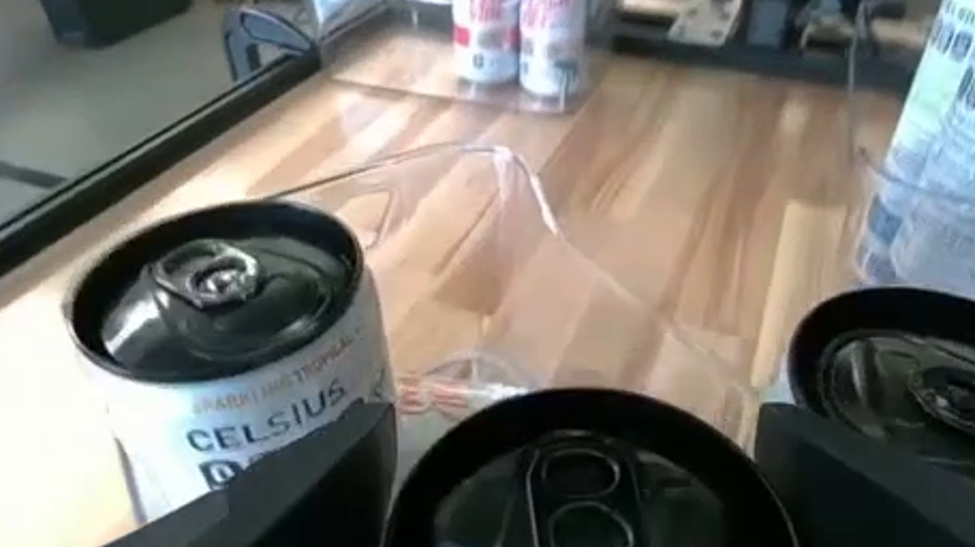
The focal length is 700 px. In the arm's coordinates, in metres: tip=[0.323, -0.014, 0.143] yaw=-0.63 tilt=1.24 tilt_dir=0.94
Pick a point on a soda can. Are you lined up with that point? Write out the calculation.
Soda can: at (571, 513)
Going straight down, the gripper lands at: (587, 453)
Offset right in the picture ≈ -0.002 m
Offset up in the picture ≈ -0.010 m
Picture right, in the arm's axes = (cos(yaw), sin(yaw)) = (cos(-0.63), sin(-0.63)) = (0.808, -0.589)
Picture up, in the arm's axes = (-sin(yaw), cos(yaw)) = (0.589, 0.808)
Move = offset right × picture right + offset up × picture up = -0.002 × (0.808, -0.589) + (-0.010) × (0.589, 0.808) = (-0.008, -0.007) m
Target = tip + move = (0.323, -0.014) + (-0.008, -0.007) = (0.315, -0.021) m
Length of the move = √((-0.008)² + (-0.007)²) = 0.011 m
Lined up (within 0.02 m)? 0.011 < 0.02, so yes
